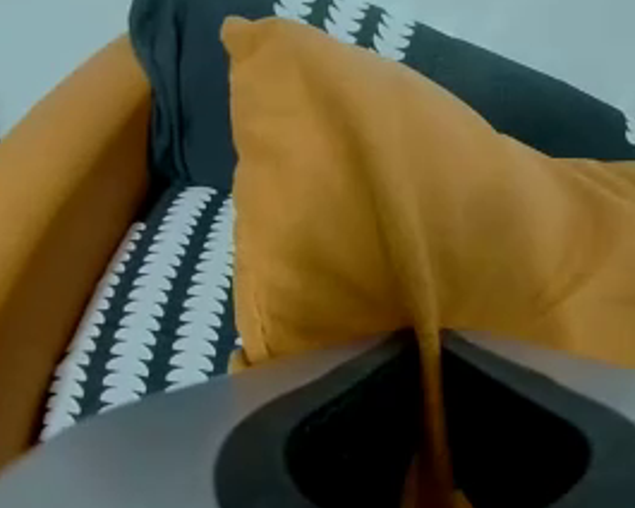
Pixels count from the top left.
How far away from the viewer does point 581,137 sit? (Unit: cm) Somewhere near 45.1 cm.
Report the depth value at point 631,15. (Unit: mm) I'd say 318 mm.
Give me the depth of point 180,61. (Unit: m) Maybe 0.424 m.
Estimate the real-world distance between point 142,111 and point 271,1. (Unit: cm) I get 21.2 cm.
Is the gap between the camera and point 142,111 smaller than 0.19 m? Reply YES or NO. NO.
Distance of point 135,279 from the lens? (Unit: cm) Its depth is about 45.7 cm.
